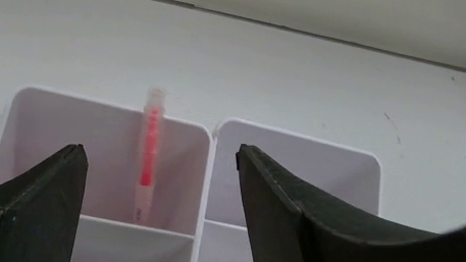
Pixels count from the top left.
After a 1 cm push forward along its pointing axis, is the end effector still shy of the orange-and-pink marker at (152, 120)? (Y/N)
Y.
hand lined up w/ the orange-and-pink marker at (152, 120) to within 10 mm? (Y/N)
N.
